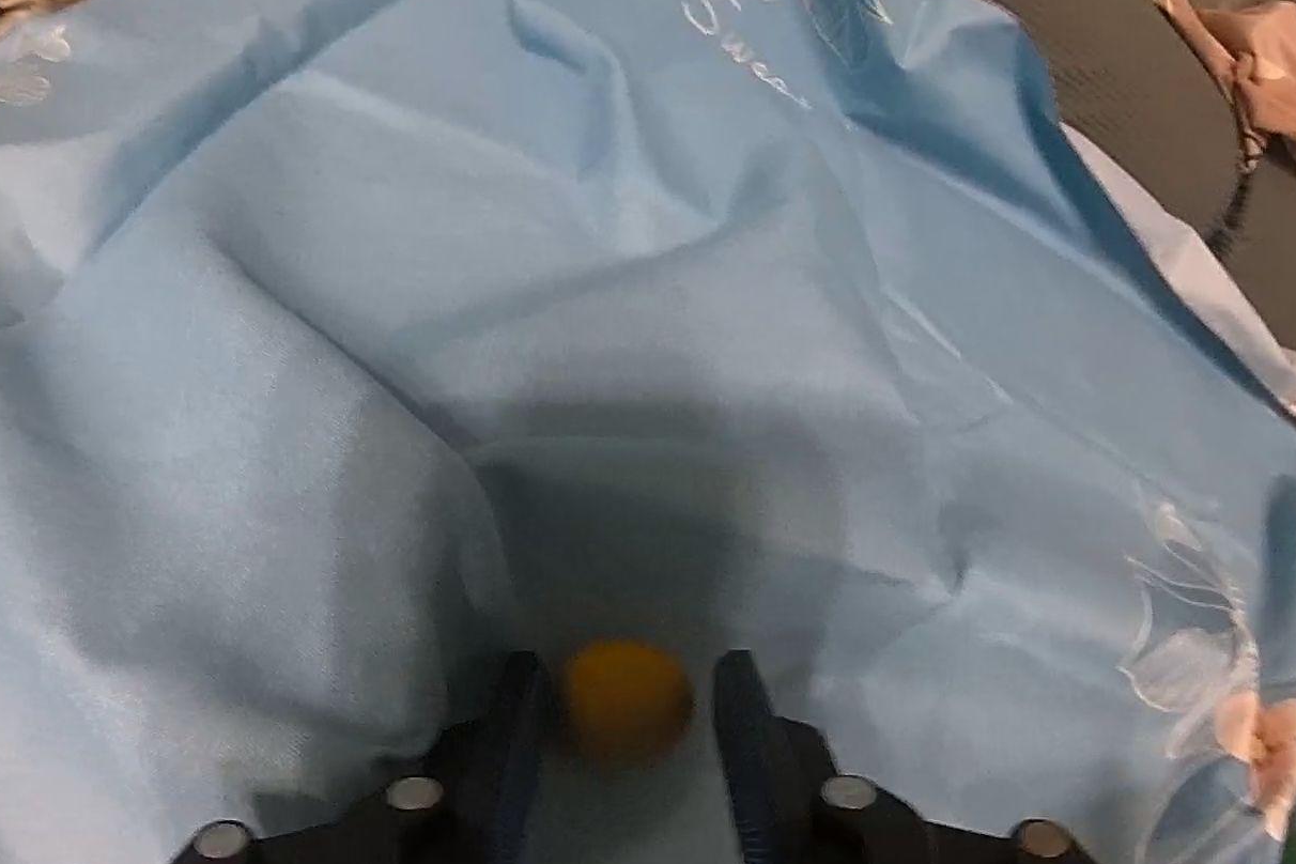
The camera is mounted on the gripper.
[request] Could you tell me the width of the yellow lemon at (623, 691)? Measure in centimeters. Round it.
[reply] 2cm
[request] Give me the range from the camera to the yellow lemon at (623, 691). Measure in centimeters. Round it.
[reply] 11cm
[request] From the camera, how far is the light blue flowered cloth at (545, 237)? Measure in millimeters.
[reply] 176mm
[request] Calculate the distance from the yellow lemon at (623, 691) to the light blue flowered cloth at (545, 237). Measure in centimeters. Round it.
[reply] 13cm
